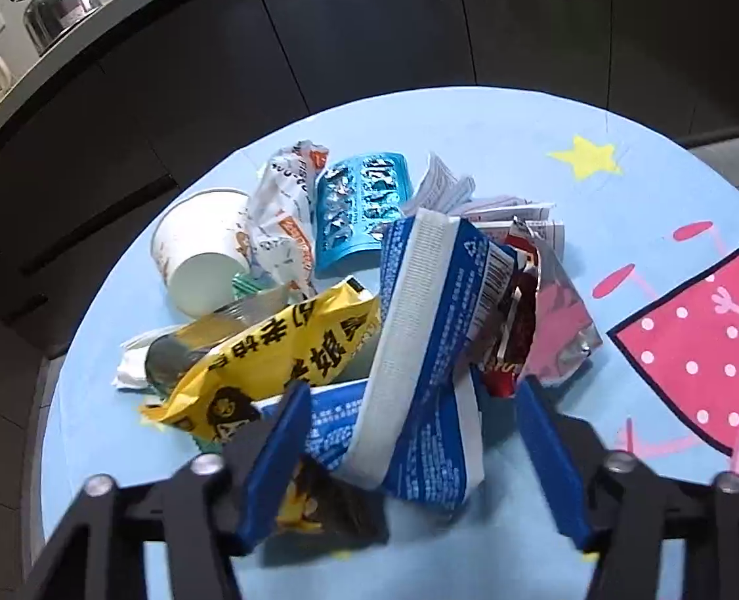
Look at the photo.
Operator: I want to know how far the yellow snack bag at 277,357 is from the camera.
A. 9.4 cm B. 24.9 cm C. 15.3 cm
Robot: C
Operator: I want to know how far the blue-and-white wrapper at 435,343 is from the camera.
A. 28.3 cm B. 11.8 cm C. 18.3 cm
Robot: B
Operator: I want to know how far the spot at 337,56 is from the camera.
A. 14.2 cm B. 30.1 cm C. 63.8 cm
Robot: C
